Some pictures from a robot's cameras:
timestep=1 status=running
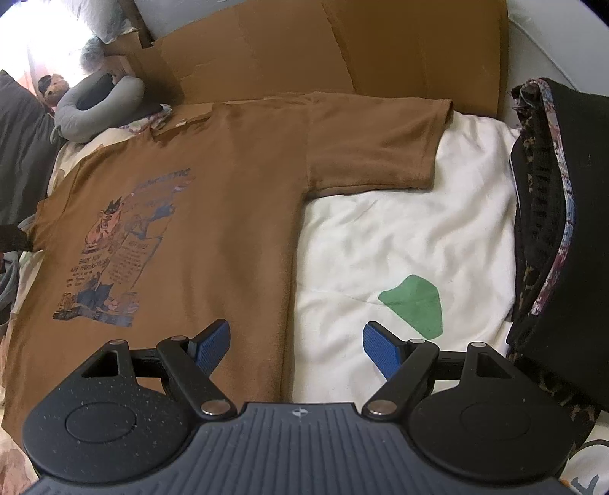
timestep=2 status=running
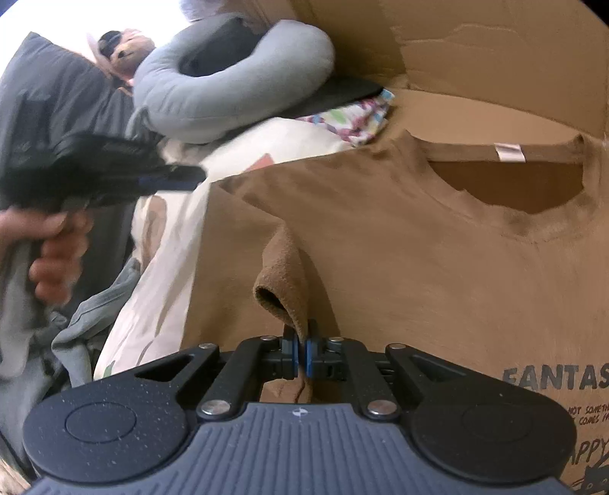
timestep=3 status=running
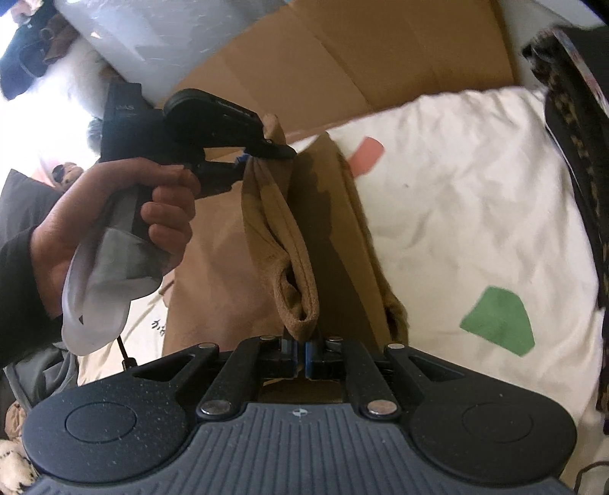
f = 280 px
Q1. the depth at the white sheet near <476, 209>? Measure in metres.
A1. approx. 0.200 m

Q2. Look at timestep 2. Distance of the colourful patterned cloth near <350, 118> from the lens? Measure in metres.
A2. approx. 0.300 m

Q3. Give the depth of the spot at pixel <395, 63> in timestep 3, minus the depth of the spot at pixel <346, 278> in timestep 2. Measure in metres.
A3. 0.093 m

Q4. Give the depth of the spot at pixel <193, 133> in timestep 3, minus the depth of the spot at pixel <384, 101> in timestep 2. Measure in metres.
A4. -0.136 m

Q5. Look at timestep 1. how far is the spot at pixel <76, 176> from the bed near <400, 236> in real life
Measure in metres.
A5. approx. 0.668 m

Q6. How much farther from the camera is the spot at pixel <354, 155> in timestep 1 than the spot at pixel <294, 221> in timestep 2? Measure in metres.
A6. 0.059 m

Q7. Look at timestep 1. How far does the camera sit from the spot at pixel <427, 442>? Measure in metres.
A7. approx. 0.044 m

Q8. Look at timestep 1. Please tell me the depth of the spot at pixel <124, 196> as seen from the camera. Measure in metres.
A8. approx. 0.406 m

